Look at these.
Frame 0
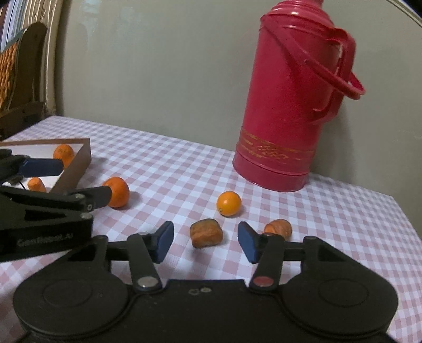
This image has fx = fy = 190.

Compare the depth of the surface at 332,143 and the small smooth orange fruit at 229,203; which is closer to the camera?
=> The small smooth orange fruit at 229,203
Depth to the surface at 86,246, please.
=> 78 mm
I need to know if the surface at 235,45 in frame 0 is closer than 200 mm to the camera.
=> No
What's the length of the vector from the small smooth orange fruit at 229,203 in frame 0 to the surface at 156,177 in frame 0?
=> 132 mm
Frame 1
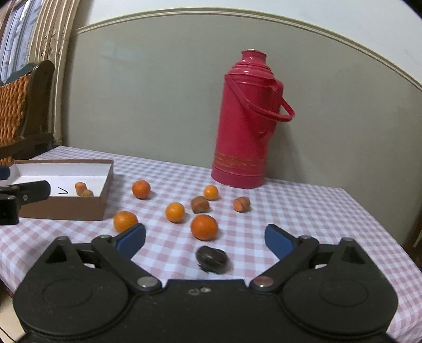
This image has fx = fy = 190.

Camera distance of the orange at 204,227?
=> 284 mm
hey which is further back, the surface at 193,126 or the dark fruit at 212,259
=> The surface at 193,126
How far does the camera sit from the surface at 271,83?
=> 416 mm
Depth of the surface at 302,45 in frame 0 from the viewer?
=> 206 mm
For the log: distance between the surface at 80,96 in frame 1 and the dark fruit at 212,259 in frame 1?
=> 832 mm
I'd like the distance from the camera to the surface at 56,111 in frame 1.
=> 648 mm
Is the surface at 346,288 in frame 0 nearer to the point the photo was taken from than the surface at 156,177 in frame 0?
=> Yes
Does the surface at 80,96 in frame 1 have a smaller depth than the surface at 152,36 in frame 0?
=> No
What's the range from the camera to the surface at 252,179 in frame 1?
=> 510 mm
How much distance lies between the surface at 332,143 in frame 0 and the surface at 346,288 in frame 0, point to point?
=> 440 mm
